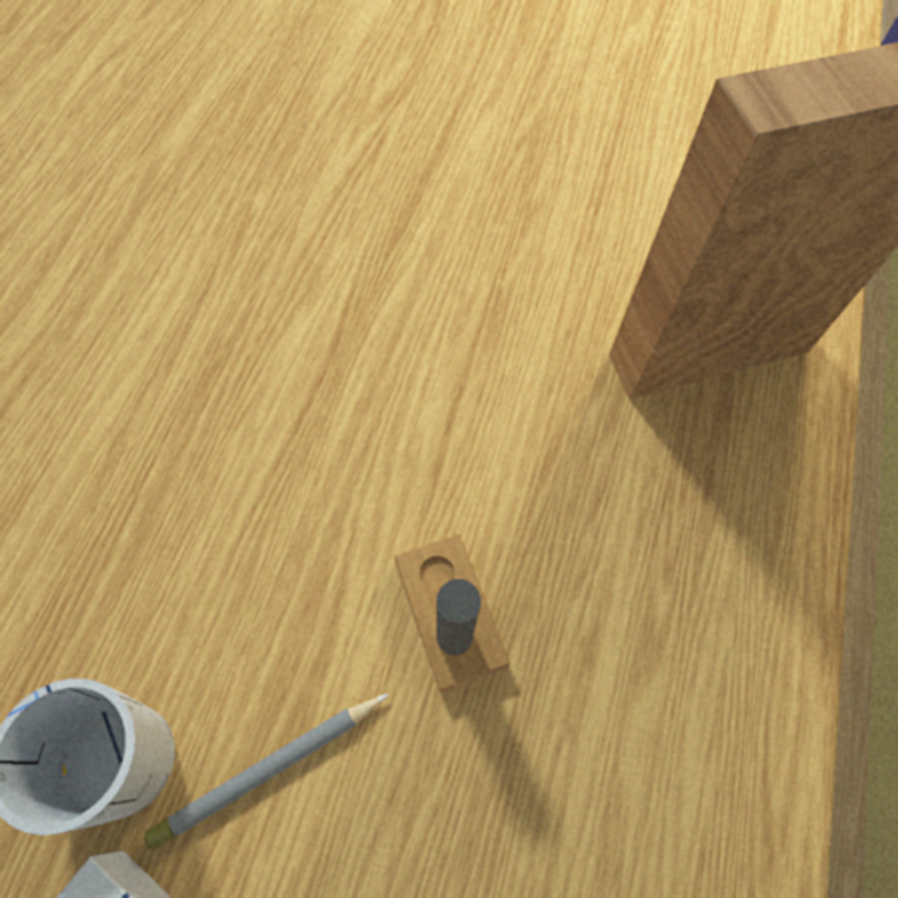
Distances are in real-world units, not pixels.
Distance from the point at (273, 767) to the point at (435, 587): 3.9 inches
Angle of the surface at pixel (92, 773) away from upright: 90°
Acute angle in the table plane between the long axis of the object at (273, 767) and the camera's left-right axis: 31°
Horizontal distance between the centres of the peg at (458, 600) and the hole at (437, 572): 1.2 inches
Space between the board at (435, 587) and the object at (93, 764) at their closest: 4.4 inches
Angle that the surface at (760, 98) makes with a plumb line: 90°
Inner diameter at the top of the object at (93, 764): 1.8 inches
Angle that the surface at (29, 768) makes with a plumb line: 3°
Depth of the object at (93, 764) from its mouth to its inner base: 1.8 inches
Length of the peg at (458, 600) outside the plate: 2.5 inches
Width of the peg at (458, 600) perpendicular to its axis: 0.6 inches
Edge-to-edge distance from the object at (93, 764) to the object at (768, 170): 10.5 inches
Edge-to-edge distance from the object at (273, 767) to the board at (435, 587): 0.8 inches
